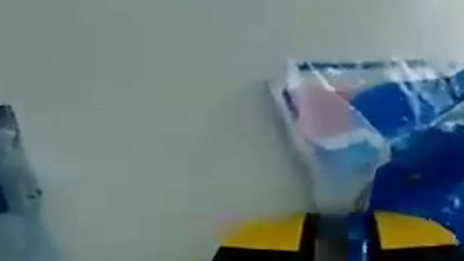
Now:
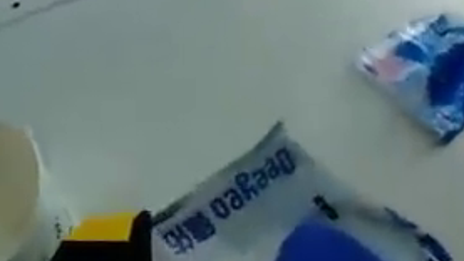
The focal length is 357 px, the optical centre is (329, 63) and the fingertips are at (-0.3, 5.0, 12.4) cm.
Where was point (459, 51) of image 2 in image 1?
out of view
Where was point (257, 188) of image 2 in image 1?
out of view
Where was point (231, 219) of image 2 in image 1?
out of view
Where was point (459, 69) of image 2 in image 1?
[459, 170]
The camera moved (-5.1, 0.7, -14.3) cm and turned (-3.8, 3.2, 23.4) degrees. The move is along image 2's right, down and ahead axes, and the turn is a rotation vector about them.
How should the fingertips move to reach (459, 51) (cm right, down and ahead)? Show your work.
Match in image 1: out of view, so can't triangulate
Estimated depth ≈ 31.0 cm
Right of the camera ≈ 11.9 cm
Down from the camera ≈ -1.1 cm
Offset = (right, down, depth) - fingertips = (11.9, -1.1, 31.0) - (-0.3, 5.0, 12.4) = (12.2, -6.1, 18.6) cm
Would closing now pinch that exact spot? no
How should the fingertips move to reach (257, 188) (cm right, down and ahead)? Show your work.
Match in image 1: out of view, so can't triangulate
Estimated depth ≈ 18.5 cm
Right of the camera ≈ -4.0 cm
Down from the camera ≈ 6.9 cm
Offset = (right, down, depth) - fingertips = (-4.0, 6.9, 18.5) - (-0.3, 5.0, 12.4) = (-3.7, 1.9, 6.1) cm
Would closing now pinch that exact spot? no
